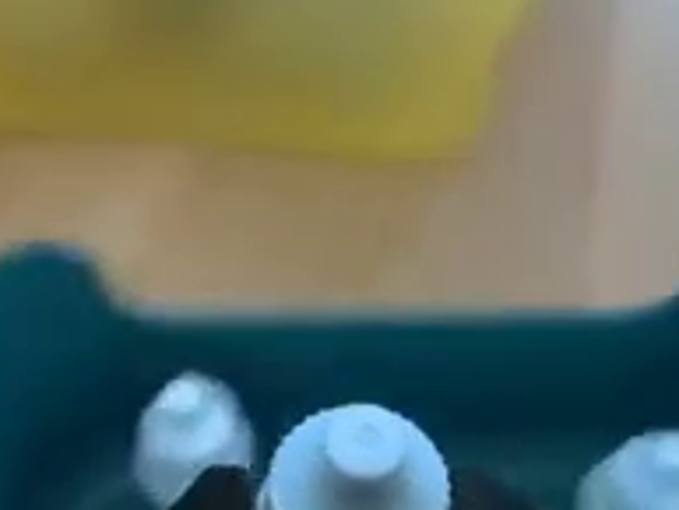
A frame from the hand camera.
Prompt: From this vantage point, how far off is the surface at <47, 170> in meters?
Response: 0.265 meters

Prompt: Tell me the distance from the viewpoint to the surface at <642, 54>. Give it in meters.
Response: 0.297 meters

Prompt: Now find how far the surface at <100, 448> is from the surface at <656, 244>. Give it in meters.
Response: 0.132 meters

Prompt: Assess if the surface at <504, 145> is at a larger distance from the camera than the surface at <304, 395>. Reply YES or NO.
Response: YES

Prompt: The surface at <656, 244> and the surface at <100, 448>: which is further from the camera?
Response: The surface at <656, 244>

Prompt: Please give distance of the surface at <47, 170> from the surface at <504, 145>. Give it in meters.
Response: 0.108 meters

